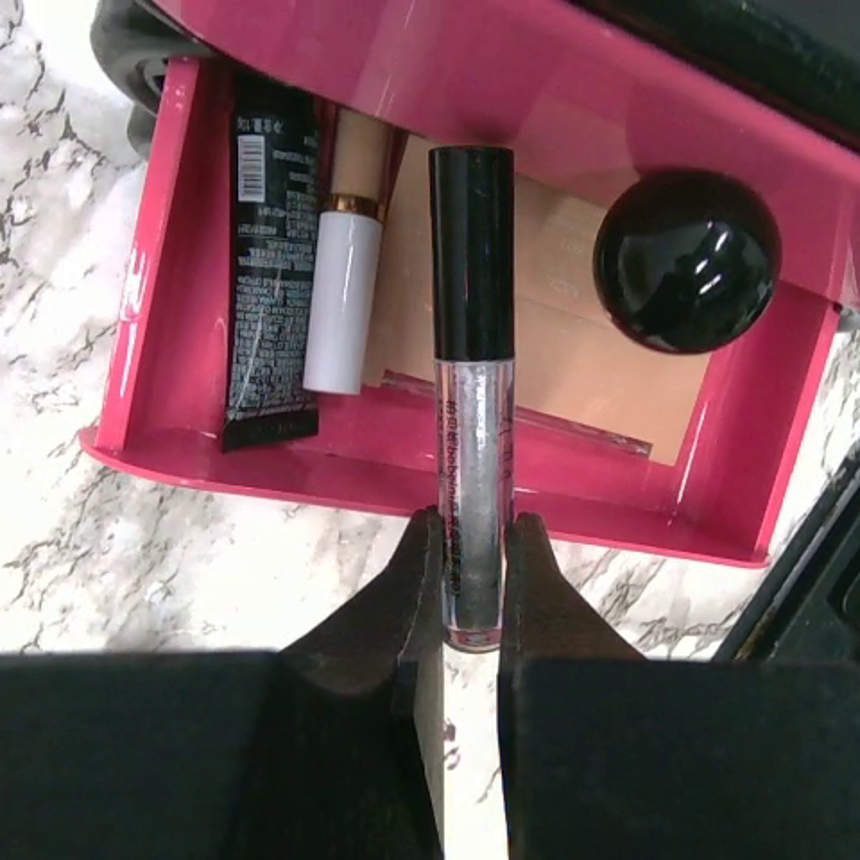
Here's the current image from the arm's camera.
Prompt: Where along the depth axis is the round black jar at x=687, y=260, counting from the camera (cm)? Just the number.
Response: 10.8

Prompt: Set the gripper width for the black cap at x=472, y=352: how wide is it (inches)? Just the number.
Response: 0.5

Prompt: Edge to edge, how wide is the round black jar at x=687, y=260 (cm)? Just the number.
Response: 3.0

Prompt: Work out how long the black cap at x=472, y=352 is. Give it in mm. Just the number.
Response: 34

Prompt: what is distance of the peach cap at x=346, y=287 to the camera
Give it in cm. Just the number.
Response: 15.7

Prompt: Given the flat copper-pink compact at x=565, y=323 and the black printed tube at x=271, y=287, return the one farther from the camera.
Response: flat copper-pink compact

